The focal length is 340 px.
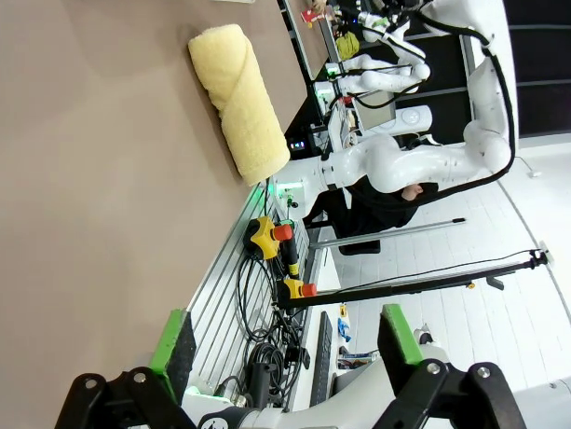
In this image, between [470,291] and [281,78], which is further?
[470,291]

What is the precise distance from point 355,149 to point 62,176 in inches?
33.91

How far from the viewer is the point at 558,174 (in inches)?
115.47

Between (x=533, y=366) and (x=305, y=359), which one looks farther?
(x=533, y=366)

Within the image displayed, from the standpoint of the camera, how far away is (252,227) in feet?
2.668

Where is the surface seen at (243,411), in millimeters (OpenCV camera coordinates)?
(-52, 249, 374)

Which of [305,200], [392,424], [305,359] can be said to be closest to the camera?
[392,424]

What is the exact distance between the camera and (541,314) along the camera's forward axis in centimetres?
181.5

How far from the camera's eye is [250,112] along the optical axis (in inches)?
16.65

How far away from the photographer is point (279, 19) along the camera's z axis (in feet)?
2.978

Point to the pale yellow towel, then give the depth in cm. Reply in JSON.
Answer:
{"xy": [238, 99], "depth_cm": 41.2}

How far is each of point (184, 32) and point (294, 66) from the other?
2.076 feet

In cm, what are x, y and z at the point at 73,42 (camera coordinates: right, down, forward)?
(-18.0, -14.8, 22.0)

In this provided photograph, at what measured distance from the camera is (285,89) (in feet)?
2.675

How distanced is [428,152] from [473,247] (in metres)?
2.318

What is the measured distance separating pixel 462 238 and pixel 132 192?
10.391ft

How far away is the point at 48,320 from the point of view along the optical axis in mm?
177

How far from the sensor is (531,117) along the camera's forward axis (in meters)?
3.593
